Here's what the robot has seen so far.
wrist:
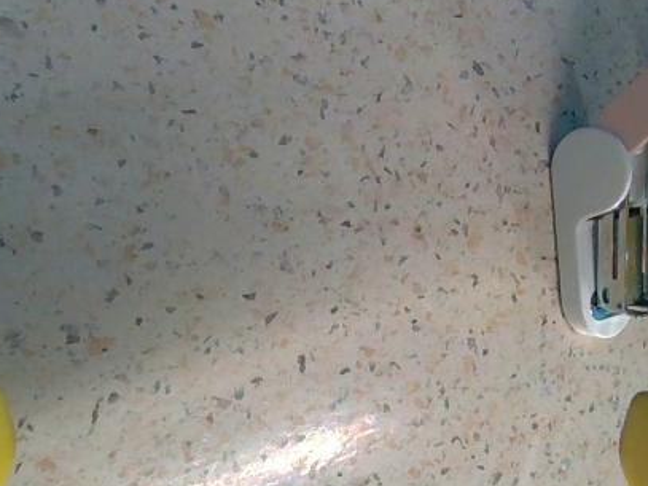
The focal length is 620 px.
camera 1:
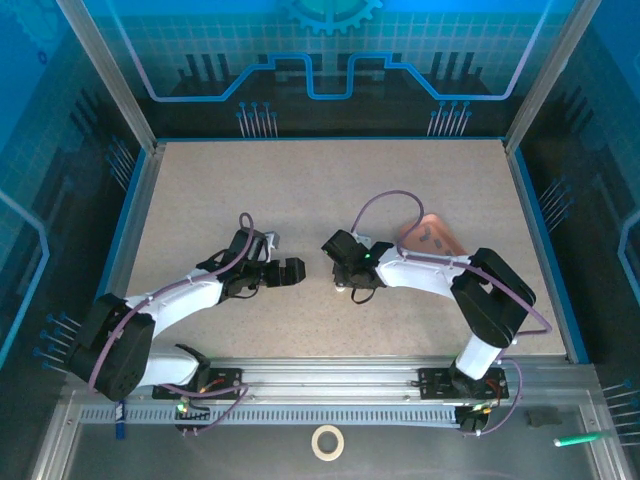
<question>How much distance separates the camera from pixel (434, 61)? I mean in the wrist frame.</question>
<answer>169 millimetres</answer>
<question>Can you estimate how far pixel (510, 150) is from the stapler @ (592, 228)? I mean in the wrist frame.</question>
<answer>34 millimetres</answer>
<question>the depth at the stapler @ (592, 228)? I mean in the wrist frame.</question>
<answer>187 millimetres</answer>
